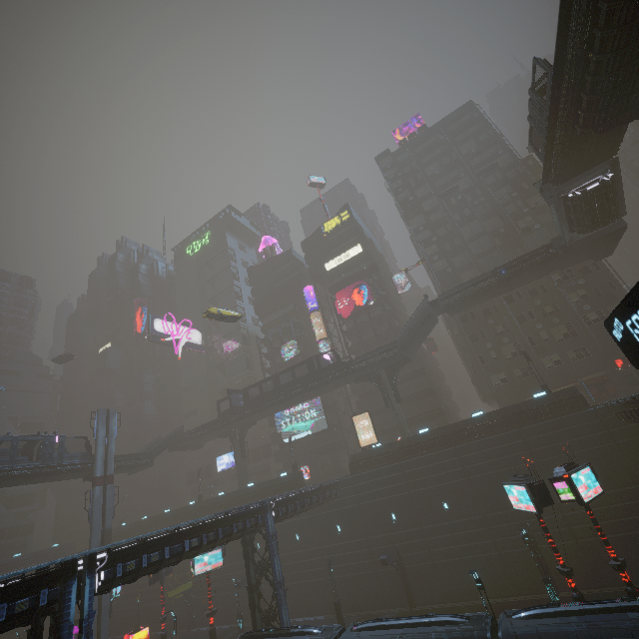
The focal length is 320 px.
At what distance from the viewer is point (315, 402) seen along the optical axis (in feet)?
173

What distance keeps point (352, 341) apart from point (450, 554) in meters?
31.1

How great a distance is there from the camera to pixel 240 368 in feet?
232

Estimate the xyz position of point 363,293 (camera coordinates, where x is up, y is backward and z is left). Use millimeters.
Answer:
(4311, -52062, -7240)

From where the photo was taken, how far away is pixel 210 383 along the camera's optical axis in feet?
240

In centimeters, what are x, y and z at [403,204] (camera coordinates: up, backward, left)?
(1941, -5378, -1420)

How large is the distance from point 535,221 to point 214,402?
221 ft

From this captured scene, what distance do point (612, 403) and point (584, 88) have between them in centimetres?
2236

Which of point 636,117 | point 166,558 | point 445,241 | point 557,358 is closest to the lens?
point 166,558

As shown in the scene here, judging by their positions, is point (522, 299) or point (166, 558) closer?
point (166, 558)

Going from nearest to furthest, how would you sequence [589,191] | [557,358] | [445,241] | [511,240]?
[589,191], [557,358], [511,240], [445,241]

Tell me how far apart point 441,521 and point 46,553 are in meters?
74.7

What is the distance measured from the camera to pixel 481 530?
1133 inches

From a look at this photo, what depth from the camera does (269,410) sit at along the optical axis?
47.3 metres

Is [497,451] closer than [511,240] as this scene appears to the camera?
Yes

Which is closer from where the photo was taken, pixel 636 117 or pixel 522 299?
pixel 636 117

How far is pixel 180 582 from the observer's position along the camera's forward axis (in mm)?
44031

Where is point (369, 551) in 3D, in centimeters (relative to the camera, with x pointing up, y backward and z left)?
(-2395, -3297, -520)

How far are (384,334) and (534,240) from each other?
78.3ft

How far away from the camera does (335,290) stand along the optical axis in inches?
2247

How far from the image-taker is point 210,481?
215ft

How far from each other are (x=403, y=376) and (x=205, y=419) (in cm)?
4648

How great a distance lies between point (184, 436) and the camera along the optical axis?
51.4 metres
